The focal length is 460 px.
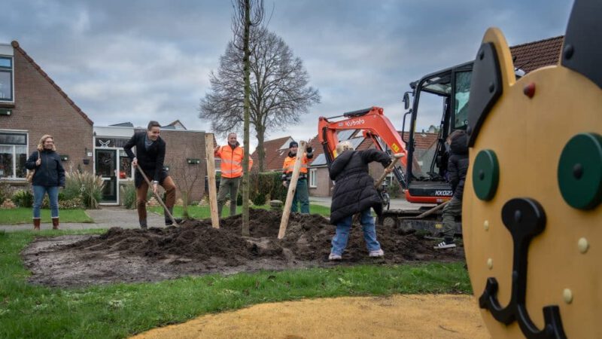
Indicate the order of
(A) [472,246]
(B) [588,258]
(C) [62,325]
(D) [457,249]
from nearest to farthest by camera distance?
1. (B) [588,258]
2. (A) [472,246]
3. (C) [62,325]
4. (D) [457,249]

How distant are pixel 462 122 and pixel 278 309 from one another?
5152 millimetres

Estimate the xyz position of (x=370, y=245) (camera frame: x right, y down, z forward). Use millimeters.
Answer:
(959, 1052, 6383)

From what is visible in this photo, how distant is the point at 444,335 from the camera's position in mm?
3385

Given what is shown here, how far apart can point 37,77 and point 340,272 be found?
21.0 metres

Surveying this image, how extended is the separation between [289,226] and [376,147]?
3.16 m

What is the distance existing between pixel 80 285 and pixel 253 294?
6.04 ft

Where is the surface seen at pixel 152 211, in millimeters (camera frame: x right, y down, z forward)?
(-5439, 1528, 16953)

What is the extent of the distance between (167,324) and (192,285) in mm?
1047

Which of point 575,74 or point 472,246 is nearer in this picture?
point 575,74

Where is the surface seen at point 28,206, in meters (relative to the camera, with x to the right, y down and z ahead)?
(-10.64, 1.43, 18.12)

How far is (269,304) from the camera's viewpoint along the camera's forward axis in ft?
13.5

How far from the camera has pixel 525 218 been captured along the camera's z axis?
1548 mm

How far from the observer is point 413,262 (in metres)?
6.19

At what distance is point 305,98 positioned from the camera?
113 ft

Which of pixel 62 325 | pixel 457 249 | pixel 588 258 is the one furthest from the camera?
pixel 457 249

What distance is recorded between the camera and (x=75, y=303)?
153 inches

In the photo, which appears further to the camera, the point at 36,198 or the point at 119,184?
the point at 119,184

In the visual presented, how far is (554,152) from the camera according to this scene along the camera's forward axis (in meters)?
1.46

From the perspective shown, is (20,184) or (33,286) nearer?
(33,286)

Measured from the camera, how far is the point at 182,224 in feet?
27.2

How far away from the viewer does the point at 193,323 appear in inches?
141

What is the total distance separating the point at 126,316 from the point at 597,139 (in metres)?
3.40
